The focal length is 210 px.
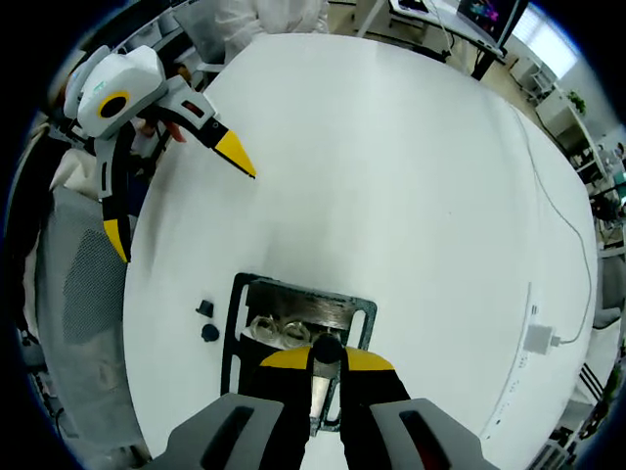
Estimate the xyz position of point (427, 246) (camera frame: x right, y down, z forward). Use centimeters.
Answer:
(11.0, -0.2, 19.5)

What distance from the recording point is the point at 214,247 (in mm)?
194

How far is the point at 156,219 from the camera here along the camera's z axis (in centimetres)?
20.0

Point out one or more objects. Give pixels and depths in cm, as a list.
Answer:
- dark rubber stopper (328,350): 11.7 cm
- vials (276,331): 13.7 cm

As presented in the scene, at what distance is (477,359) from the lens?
0.174 m

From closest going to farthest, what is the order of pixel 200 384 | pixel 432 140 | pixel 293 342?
pixel 293 342 < pixel 200 384 < pixel 432 140

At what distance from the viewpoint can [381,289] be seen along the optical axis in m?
0.189

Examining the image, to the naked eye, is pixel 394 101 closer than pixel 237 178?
No

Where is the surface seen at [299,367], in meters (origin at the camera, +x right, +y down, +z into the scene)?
(-0.009, 0.050, 0.077)

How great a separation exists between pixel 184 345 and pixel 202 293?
70mm

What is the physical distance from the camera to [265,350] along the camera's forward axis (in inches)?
5.50

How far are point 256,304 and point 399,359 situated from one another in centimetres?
14.8

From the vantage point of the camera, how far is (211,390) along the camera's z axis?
168 millimetres

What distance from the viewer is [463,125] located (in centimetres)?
22.6

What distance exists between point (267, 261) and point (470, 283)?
8.74 inches

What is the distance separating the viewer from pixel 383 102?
0.745 feet

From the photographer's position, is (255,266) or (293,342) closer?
(293,342)

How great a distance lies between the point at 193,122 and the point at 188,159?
0.118 meters
